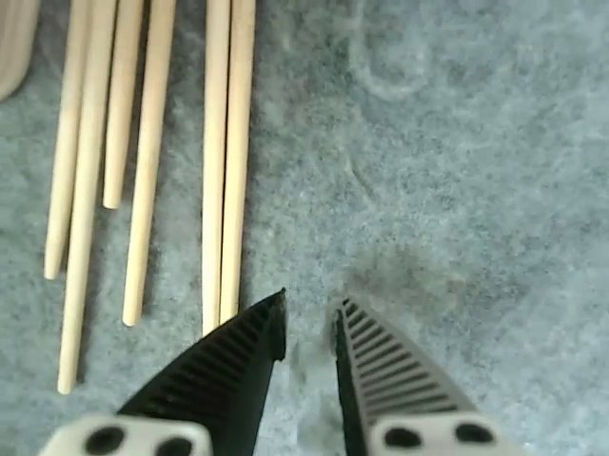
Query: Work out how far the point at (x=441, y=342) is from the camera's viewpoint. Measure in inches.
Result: 6in.
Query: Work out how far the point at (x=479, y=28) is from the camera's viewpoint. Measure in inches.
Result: 4in.
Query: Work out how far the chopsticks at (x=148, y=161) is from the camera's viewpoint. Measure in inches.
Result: 5in.
